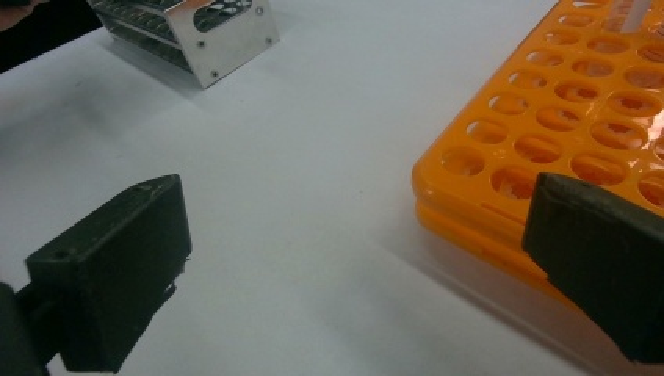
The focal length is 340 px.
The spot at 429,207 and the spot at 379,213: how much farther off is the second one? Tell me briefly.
Close to 4.6 cm.
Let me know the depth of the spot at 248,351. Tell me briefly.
16.1 cm or so.
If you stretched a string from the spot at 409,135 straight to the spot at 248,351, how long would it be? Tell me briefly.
Roughly 16.4 cm.
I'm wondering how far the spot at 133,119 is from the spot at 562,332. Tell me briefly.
35.5 cm or so.
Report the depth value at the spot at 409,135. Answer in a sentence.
Its depth is about 23.4 cm.
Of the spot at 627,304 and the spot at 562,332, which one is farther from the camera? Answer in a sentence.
The spot at 562,332 is the farther one.
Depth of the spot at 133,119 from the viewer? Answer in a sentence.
It's about 31.8 cm away.
